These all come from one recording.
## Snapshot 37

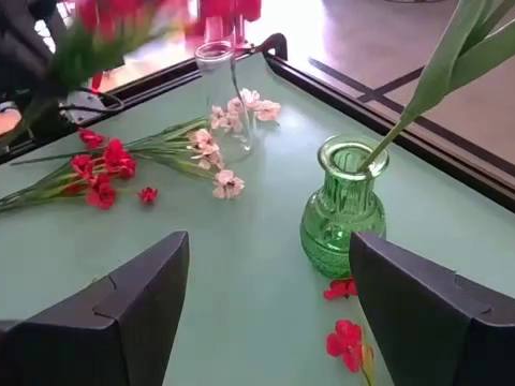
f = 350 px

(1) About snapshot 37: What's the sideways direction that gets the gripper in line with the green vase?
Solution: right
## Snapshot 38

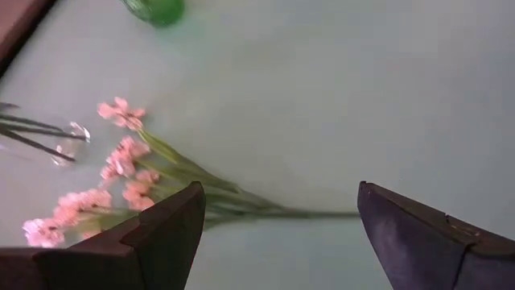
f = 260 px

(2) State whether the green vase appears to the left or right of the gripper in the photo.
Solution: left
